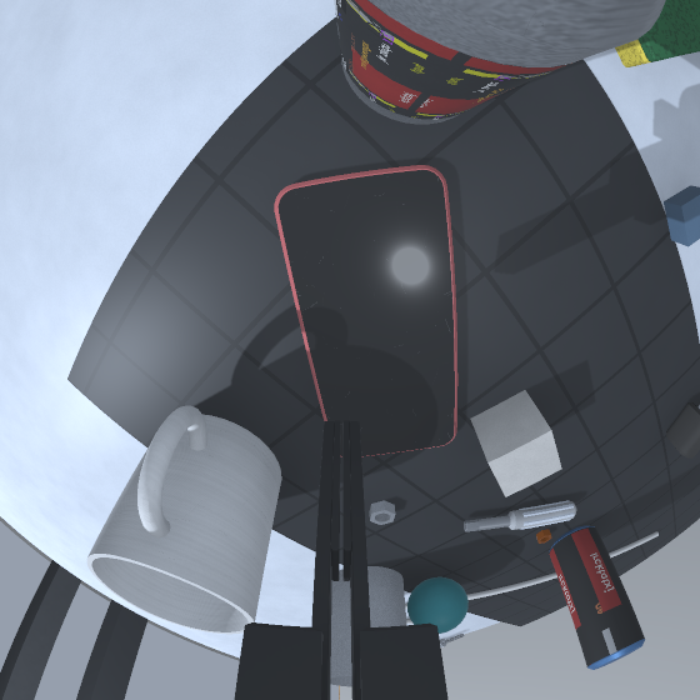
Query: Before approaching the block at (516, 443), how far must I move horizontally and vertically to be lined up?
(A) 8 centimeters to the left, 4 centimeters up (B) 8 centimeters to the right, 4 centimeters down (C) 8 centimeters to the right, 4 centimeters up (D) 8 centimeters to the left, 4 centimeters down
Result: B
Query: From the wrist camera's point of view, how high or low is the ball relative to the gripper's aim?
(A) 23 centimeters up (B) 23 centimeters down
Result: B
Query: Does the point at (499, 606) lie on the left-hand or right-hand side of the gripper?
(A) right (B) left
Result: A
Query: In this image, is the screwdriver less than 10 centimeters from the tips of the fingers?
(A) No (B) Yes
Result: A
Query: With depth held fixed, what translation aligns the gripper with the mug at (198, 529)?
(A) 6 centimeters to the left, 6 centimeters down (B) 6 centimeters to the right, 6 centimeters up (C) 6 centimeters to the left, 6 centimeters up (D) 6 centimeters to the right, 6 centimeters down
Result: A
Query: For the fingers to point straight at the phone, how much horizontal and vertical travel is needed?
(A) 1 centimeter to the right, 2 centimeters up (B) 1 centimeter to the right, 2 centimeters down
Result: A
Query: How far does the hand have to reach forward to get level with the nut at (381, 508) in centimetres?
Result: 6 centimeters.
